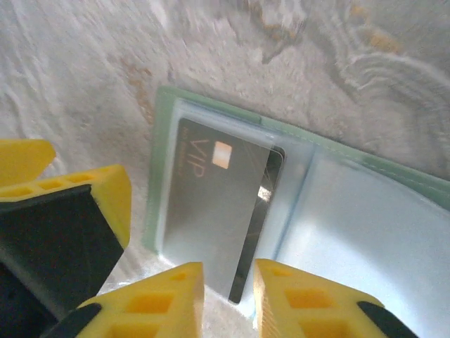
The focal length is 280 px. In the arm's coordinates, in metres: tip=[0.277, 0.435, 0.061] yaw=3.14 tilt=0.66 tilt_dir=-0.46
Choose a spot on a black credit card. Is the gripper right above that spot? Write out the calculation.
Black credit card: pixel (223, 174)
Where the gripper would land: (271, 239)
Offset right in the picture ≈ -0.023 m
Offset up in the picture ≈ 0.028 m
Picture right, in the arm's axes = (cos(yaw), sin(yaw)) = (cos(3.14), sin(3.14)) = (-1.000, 0.002)
Picture up, in the arm's axes = (-sin(yaw), cos(yaw)) = (-0.002, -1.000)
Move = offset right × picture right + offset up × picture up = -0.023 × (-1.000, 0.002) + 0.028 × (-0.002, -1.000) = (0.023, -0.028) m
Target = tip + move = (0.277, 0.435) + (0.023, -0.028) = (0.300, 0.407) m
Distance to move = √(0.023² + (-0.028)²) = 0.036 m
Lined up (within 0.02 m)? 0.036 ≥ 0.02, so no
